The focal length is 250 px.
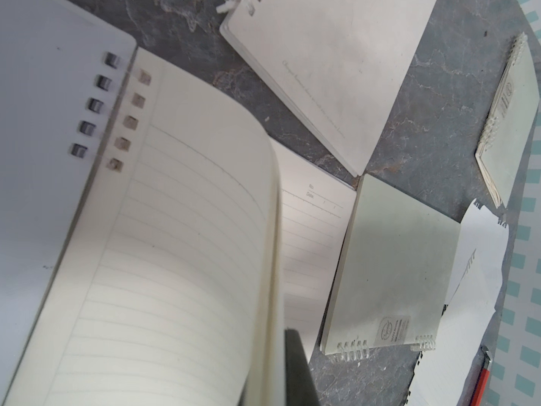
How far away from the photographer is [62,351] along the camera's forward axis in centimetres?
11.7

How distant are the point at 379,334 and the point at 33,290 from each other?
10.81 inches

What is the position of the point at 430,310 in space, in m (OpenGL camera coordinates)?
(0.201, -0.126, -0.312)

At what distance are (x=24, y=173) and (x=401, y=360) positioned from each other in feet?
1.227

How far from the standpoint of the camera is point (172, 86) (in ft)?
0.434

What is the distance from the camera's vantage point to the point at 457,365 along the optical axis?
0.386m

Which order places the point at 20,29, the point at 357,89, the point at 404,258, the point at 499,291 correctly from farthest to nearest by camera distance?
1. the point at 499,291
2. the point at 404,258
3. the point at 357,89
4. the point at 20,29

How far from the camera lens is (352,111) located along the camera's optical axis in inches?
7.91

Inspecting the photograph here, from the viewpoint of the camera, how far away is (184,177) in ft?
0.456

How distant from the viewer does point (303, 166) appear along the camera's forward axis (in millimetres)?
189

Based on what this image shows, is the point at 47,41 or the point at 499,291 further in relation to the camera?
the point at 499,291

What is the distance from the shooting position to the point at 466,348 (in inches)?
15.96

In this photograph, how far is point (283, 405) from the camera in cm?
6.2

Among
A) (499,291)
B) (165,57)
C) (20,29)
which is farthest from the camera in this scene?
(499,291)

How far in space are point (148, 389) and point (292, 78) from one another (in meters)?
0.191

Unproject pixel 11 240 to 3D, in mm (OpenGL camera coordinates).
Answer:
(-104, -14, -105)

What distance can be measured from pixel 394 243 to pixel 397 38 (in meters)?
0.180

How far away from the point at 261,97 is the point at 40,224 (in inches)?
5.13

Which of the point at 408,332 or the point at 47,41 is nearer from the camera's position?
the point at 47,41

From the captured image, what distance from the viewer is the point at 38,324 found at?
11.2cm

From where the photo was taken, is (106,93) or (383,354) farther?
(383,354)

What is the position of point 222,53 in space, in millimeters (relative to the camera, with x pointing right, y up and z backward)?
(-28, 82, -150)

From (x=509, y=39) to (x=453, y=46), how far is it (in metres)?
0.186
